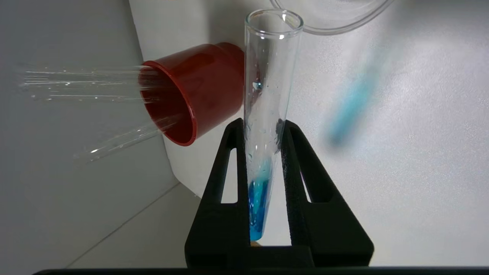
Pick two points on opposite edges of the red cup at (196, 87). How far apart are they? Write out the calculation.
True size ~ 7.6 cm
Endpoints: (185, 50), (209, 130)
Apparent size = sqrt((209 - 185)**2 + (130 - 50)**2) = 84 px
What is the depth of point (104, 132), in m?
0.404
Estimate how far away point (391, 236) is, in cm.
23.8
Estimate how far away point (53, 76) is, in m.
0.321
